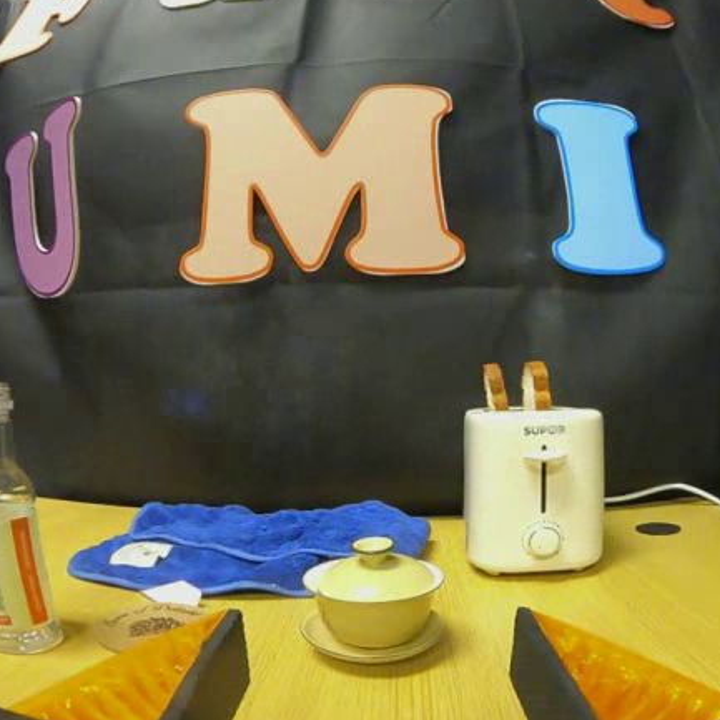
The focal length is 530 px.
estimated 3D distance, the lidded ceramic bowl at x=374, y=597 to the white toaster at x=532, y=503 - 208 mm.
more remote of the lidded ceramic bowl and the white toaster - The white toaster.
